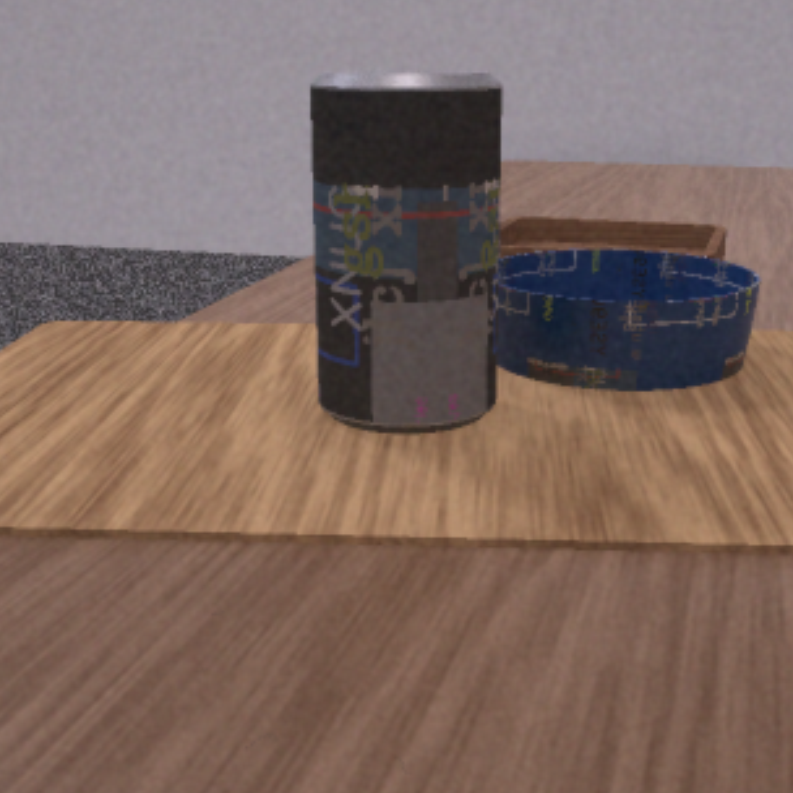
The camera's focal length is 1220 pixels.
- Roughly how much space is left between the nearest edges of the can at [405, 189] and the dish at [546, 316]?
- Approx. 3 cm.
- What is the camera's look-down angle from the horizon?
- Approx. 17 degrees.
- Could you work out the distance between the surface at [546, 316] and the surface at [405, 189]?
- Approx. 10 cm.
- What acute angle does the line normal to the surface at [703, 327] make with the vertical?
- Approx. 84 degrees.
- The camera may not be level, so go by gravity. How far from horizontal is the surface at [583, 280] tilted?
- Approx. 84 degrees.
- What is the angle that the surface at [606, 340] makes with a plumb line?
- Approx. 7 degrees.
